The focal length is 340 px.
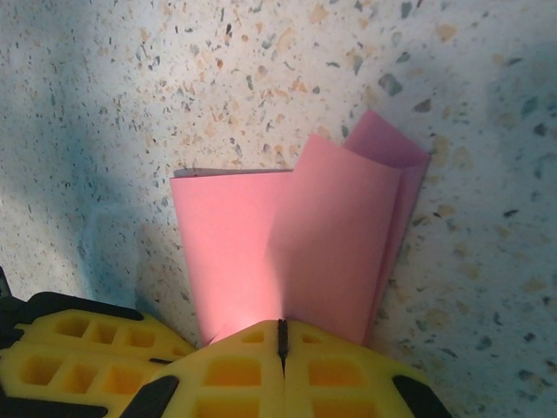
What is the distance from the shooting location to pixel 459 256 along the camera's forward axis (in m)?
0.065

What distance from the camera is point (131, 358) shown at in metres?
0.112

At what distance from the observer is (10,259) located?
25.9 cm

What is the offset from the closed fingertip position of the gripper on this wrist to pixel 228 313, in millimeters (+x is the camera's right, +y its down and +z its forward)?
(-18, -2, 16)

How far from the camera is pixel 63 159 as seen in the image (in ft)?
0.524

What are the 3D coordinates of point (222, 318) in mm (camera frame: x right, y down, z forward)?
(-19, 35, 112)

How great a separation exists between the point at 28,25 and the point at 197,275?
139 mm

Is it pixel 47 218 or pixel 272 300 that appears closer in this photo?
pixel 272 300

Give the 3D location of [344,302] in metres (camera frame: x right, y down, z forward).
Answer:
(0.015, 0.021, 0.080)

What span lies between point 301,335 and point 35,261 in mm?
217

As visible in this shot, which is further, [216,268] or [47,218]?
[47,218]

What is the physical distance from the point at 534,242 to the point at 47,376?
0.131 metres

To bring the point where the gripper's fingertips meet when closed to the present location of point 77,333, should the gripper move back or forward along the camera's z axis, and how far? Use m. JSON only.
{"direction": "forward", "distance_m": 0.029}

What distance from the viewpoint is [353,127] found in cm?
7.1

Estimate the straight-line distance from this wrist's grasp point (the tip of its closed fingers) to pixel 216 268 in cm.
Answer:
3.1

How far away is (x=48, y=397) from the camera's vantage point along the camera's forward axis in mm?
91

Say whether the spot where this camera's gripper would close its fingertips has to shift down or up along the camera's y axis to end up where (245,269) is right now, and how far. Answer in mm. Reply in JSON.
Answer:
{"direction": "up", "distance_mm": 18}

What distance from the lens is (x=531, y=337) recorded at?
6.0 centimetres

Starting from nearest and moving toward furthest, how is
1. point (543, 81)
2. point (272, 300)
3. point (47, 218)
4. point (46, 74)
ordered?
point (543, 81)
point (272, 300)
point (46, 74)
point (47, 218)

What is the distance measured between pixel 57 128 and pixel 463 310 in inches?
6.96

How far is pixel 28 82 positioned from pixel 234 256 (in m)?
0.148

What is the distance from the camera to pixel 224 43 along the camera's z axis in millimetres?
87

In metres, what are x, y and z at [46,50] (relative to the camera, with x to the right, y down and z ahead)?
(-0.101, -0.070, 0.146)

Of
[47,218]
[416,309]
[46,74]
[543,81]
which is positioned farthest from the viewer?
[47,218]

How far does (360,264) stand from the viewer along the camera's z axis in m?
0.075

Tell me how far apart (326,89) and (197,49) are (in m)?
0.043

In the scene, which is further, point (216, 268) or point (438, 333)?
point (216, 268)
